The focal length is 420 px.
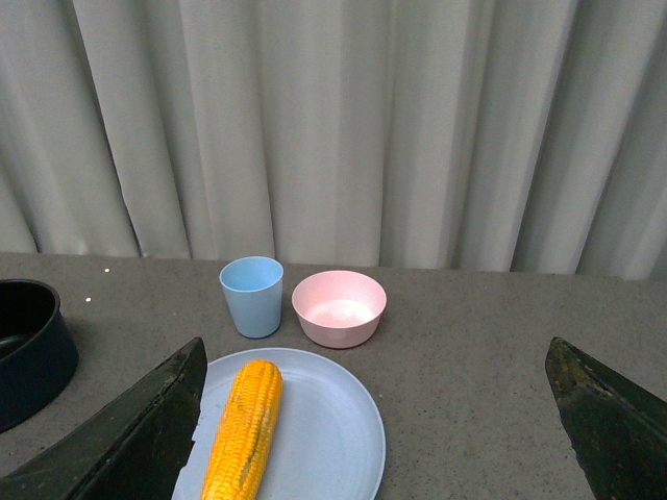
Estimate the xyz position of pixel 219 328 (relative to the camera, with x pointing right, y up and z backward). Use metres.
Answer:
(-0.152, -0.098, -0.550)

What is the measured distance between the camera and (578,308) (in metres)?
0.583

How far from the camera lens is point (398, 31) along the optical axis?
1.734 ft

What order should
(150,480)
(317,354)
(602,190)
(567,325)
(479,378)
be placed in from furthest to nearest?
(602,190) → (567,325) → (317,354) → (479,378) → (150,480)

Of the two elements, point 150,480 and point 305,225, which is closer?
point 150,480

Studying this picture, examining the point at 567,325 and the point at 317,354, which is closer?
the point at 317,354

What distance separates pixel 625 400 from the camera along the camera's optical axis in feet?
0.250

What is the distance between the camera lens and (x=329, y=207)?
633mm

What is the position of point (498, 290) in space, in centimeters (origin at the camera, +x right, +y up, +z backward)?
(24.8, -5.3, -62.4)

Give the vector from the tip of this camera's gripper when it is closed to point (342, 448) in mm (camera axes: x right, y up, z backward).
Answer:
(0, -160, -290)

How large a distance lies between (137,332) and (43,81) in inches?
14.08

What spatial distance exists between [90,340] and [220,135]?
1.049 feet

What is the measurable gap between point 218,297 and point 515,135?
18.84 inches

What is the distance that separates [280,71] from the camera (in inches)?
21.40

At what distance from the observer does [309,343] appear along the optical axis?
1.723ft

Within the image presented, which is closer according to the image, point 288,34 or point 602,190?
point 288,34

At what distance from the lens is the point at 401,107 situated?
0.577 metres

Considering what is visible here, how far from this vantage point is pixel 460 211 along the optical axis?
2.168ft

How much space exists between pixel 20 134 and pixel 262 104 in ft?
1.205

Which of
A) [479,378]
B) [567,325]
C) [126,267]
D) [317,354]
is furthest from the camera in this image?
[126,267]

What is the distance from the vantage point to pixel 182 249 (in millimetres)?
704

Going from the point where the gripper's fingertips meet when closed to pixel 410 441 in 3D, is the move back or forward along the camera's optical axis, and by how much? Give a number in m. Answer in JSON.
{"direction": "forward", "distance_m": 0.303}

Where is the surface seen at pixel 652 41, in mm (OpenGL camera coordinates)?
(376, 252, -486)

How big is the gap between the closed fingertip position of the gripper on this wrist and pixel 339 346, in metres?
0.417

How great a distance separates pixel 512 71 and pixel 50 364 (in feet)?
2.134

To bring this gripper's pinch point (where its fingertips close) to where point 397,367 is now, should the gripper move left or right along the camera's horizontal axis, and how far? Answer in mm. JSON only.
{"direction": "right", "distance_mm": 67}
